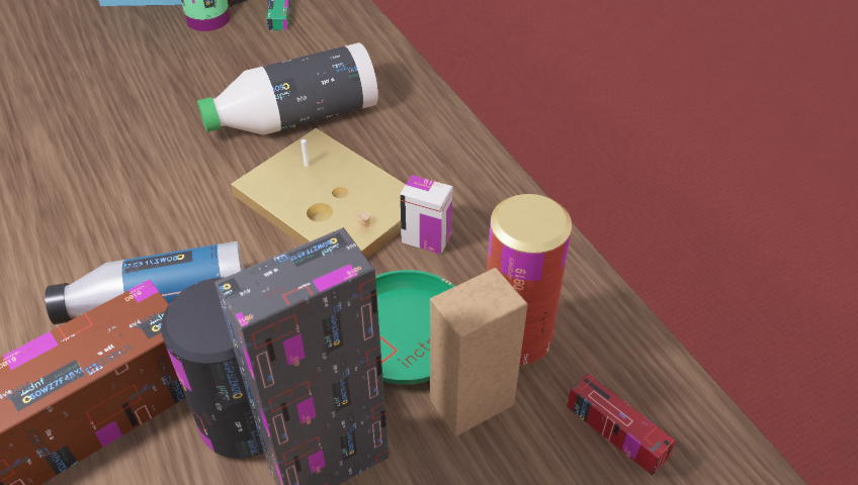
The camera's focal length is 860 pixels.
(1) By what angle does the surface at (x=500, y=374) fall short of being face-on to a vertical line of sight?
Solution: About 90°.
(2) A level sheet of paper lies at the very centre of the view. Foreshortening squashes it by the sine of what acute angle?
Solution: About 48°.
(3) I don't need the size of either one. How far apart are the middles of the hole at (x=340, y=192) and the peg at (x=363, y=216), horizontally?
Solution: About 0.04 m.
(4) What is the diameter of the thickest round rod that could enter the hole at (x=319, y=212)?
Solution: About 0.02 m.
